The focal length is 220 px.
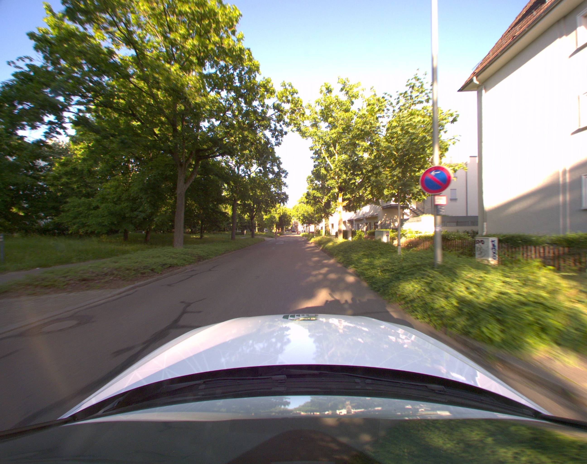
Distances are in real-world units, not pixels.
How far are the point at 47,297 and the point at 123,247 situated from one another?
10.9 m

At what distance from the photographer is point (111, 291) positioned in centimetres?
582

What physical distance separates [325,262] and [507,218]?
32.3ft

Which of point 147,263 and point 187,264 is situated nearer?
point 147,263

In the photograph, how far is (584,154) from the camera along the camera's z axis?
8340 mm

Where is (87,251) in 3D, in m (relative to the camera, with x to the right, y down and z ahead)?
(-11.09, 1.10, 11.58)

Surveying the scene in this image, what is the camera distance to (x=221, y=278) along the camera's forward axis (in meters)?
7.19

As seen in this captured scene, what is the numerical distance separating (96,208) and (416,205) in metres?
30.9

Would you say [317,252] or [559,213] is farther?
[317,252]

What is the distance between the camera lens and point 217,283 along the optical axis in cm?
649

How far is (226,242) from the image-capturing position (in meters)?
20.1

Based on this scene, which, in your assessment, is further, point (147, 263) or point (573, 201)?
point (573, 201)

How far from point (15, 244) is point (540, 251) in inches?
930

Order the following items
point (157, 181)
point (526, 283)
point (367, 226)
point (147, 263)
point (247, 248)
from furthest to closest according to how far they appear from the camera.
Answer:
1. point (367, 226)
2. point (247, 248)
3. point (157, 181)
4. point (147, 263)
5. point (526, 283)

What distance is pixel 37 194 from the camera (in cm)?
1872

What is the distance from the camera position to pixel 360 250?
10.0 meters

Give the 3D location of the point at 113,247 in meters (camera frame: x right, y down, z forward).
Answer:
(-11.31, 1.00, 13.46)

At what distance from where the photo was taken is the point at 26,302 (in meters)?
4.84

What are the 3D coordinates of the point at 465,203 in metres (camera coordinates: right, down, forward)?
(22.29, -3.56, 29.18)

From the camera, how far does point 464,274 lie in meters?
4.14

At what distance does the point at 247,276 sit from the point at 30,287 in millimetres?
5404

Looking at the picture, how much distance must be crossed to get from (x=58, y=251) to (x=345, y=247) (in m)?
14.5

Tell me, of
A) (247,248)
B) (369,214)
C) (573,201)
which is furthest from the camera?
(369,214)
